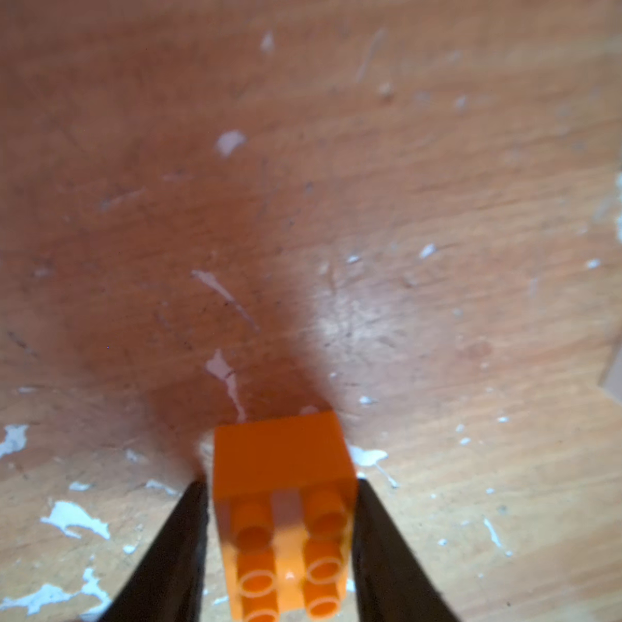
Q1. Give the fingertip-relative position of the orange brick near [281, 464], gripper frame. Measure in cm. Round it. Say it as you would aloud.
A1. Right: zero centimetres, up: two centimetres, back: one centimetre.

